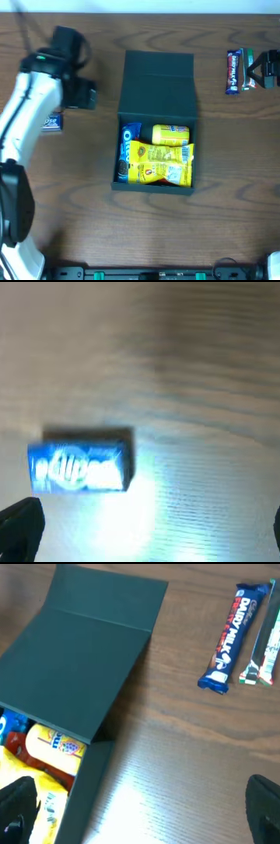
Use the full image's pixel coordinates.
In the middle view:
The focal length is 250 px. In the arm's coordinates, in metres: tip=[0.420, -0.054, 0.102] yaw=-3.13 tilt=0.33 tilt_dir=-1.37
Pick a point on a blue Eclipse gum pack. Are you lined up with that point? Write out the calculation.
Blue Eclipse gum pack: pixel (81, 467)
Spot straight below the gripper: (164, 446)
Gap right in the image: about -0.061 m
Gap up in the image: about -0.013 m
Image right, in the arm's axes = (cos(yaw), sin(yaw)) = (cos(-3.13), sin(-3.13)) = (-1.000, -0.012)
Image up, in the arm's axes = (-sin(yaw), cos(yaw)) = (0.012, -1.000)
Move = gap right * image right + gap up * image up = -0.061 * (-1.000, -0.012) + (-0.013) * (0.012, -1.000) = (0.061, 0.014) m
Target = tip + move = (0.420, -0.054) + (0.061, 0.014) = (0.481, -0.040) m
Distance to move = sqrt(0.061^2 + 0.014^2) = 0.063 m
Lined up (within 0.02 m)? 0.063 >= 0.02, so no
